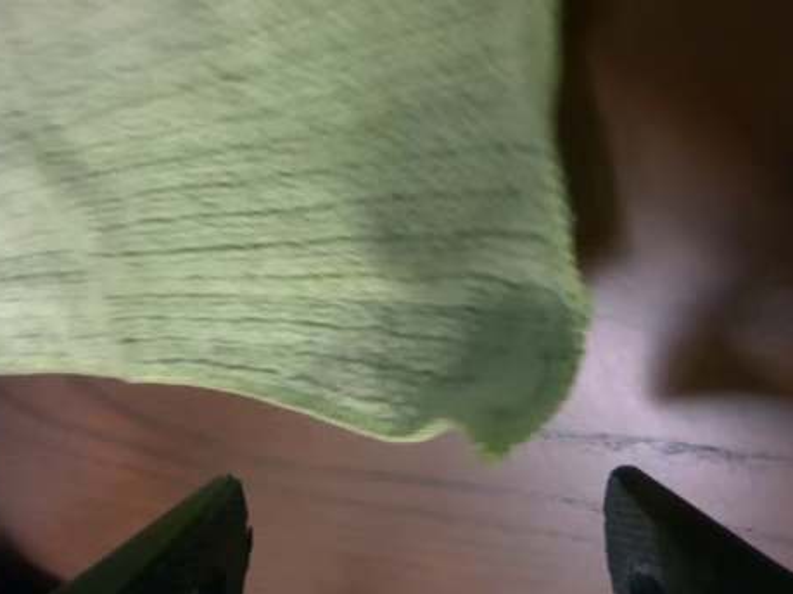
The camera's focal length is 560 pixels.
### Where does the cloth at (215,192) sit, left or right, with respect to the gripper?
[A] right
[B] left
[B]

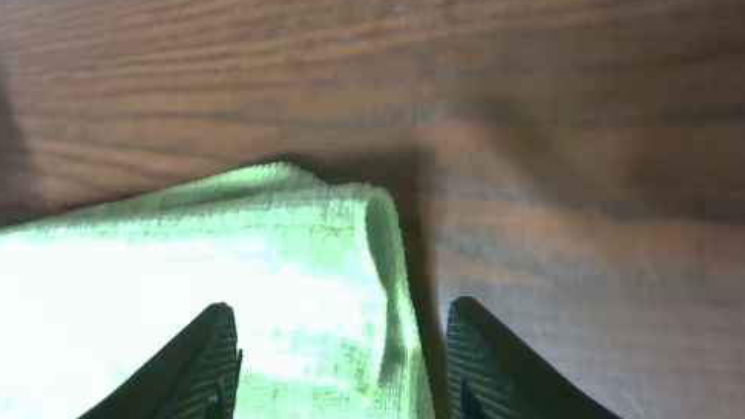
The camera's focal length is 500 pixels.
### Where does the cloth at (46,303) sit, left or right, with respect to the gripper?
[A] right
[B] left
[B]

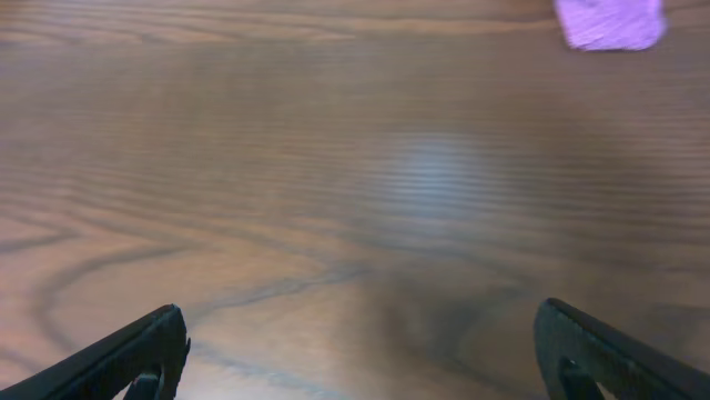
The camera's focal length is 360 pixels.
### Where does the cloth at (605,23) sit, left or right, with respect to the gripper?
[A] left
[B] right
[B]

